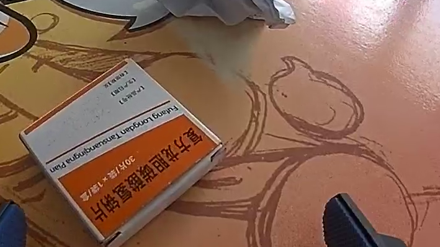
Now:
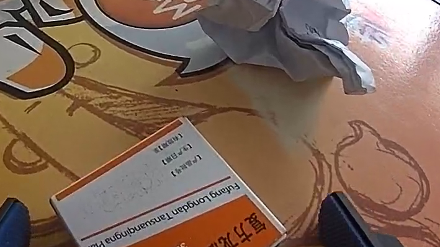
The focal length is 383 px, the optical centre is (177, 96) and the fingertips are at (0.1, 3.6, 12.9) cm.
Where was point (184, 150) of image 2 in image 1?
[129, 83]
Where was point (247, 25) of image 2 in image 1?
out of view
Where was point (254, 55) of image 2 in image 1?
[192, 7]
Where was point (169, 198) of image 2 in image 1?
[118, 121]
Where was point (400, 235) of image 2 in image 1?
[337, 151]
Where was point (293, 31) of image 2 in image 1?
out of view
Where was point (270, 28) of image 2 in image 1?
out of view
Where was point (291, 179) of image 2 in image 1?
[229, 106]
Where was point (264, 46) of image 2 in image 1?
out of view
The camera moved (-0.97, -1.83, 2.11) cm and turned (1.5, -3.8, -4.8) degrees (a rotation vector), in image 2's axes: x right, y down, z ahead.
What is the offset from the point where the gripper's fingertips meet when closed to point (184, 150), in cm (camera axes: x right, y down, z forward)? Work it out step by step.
In image 1: (129, 83)
Lens distortion: small
With the camera's turn undone = (129, 83) rotated by (-1.5, 3.8, 4.8) degrees = (155, 90)
Disparity in y = 90 - 150 = -60 px
Pixels from centre = 90 - 96 = -6 px
Depth = (focal length * move down - pixels from centre * move ahead) / disparity = (383 * (-1.83) - (-6) * 2.11) / (-60) = (-700.89 - (-12.66)) / (-60) = -688.23 / (-60) = 11.5 cm
Right of the camera = (x - centre x) * depth / focal length = (184 - 177) * 11.5 / 383 = 0.2 cm
Down from the camera = (y - centre y) * depth / focal length = (150 - 96) * 11.5 / 383 = 1.6 cm
Offset = (right, down, depth) - fingertips = (0.2, 1.6, 11.5) - (0.1, 3.6, 12.9) = (0.1, -2.0, -1.4) cm
Between the fingers? no
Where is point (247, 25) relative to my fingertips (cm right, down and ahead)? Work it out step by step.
In image 1: out of view, so can't triangulate
Depth ≈ 13.5 cm
Right of the camera = (x - centre x) * depth / focal length = (247 - 177) * 13.5 / 383 = 2.5 cm
Down from the camera = (y - centre y) * depth / focal length = (25 - 96) * 13.5 / 383 = -2.5 cm
Offset = (right, down, depth) - fingertips = (2.5, -2.5, 13.5) - (0.1, 3.6, 12.9) = (2.4, -6.1, 0.6) cm
Between the fingers? no
